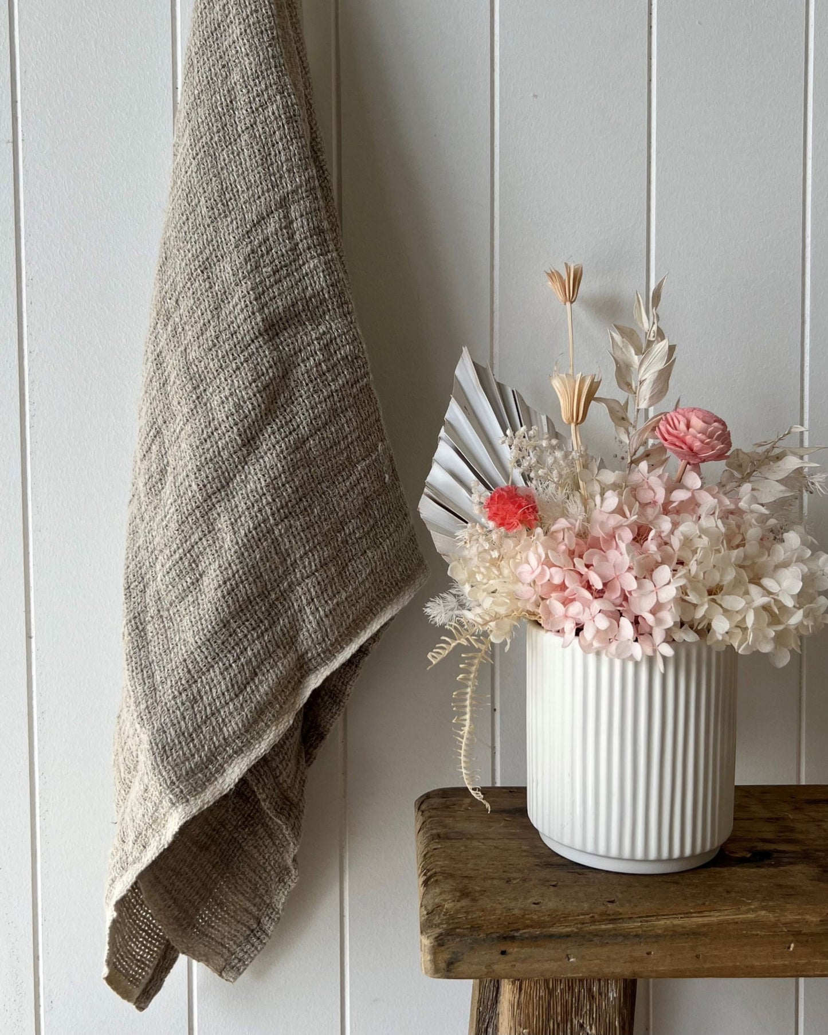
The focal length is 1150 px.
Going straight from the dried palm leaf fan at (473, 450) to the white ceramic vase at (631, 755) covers 21.9 cm.
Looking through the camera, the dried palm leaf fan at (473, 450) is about 75.0 cm away.
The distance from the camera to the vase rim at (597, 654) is 65.7 cm.
